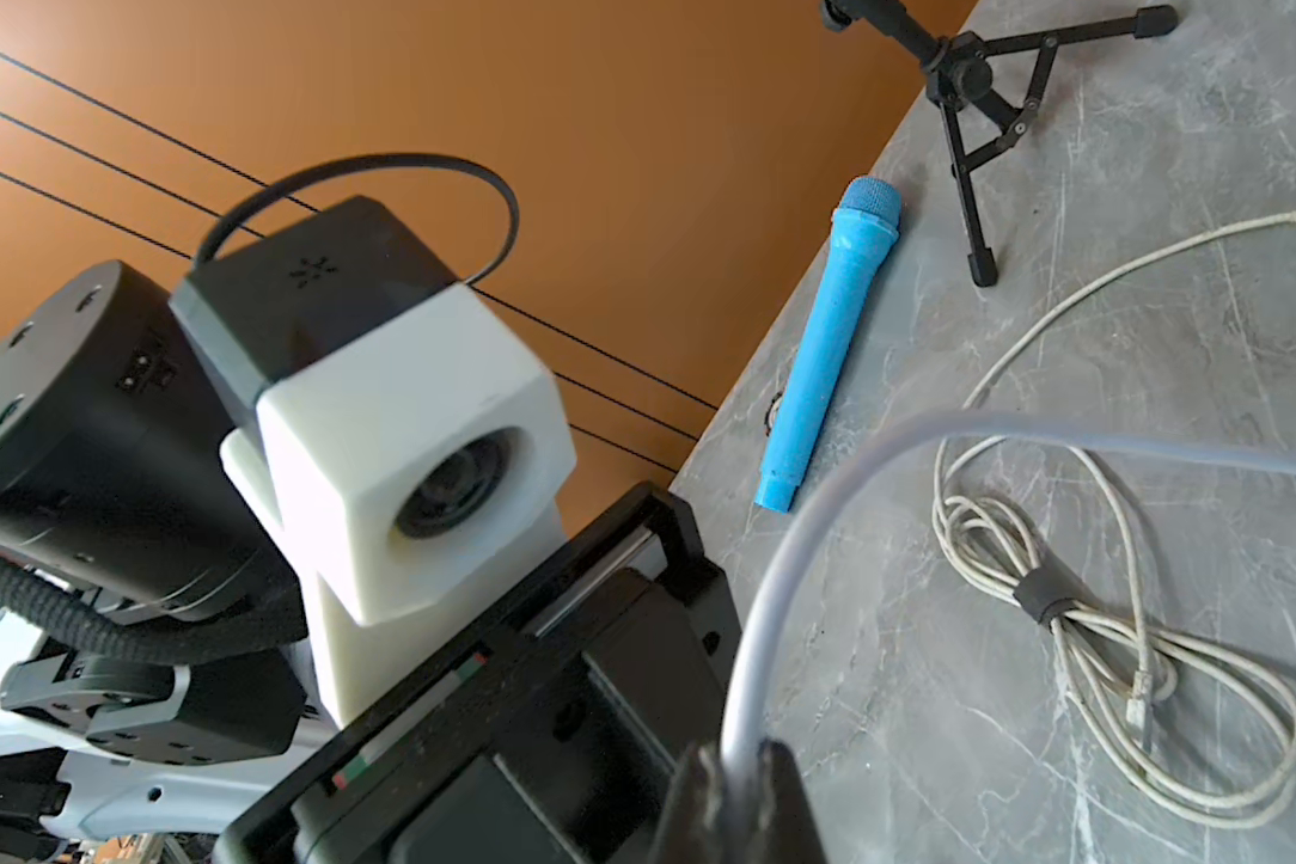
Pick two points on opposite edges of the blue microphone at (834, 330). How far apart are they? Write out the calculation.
True size ≈ 23.0 cm
Opposite edges: (782, 511), (878, 180)
Apparent size = √((878 − 782)² + (511 − 180)²) = 345 px
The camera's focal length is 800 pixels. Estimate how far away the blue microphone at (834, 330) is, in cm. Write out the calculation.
Depth = focal length × true size / apparent size = 800 × 23.0 / 345 = 53.3 cm
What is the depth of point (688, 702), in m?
0.15
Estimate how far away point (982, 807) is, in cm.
36.3
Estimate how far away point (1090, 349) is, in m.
0.42
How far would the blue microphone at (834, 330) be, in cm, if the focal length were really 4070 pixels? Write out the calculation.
Depth = focal length × true size / apparent size = 4070 × 23.0 / 345 = 271.3 cm
